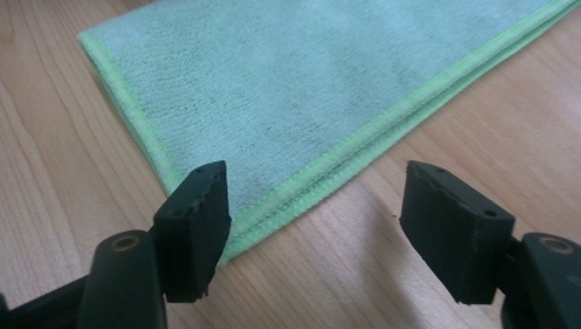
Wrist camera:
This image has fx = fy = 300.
Operator: Please tell me the depth of the surface at [430, 310] as seen from the camera.
Robot: The depth is 103 mm.
Operator: depth of the cloth located at [295, 103]
Robot: Its depth is about 130 mm.
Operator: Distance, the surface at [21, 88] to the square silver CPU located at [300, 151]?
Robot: I don't see the square silver CPU anywhere in the frame.
Operator: Estimate the true distance between the surface at [415, 139] and the surface at [433, 82].
Robot: It comes to 27 mm.
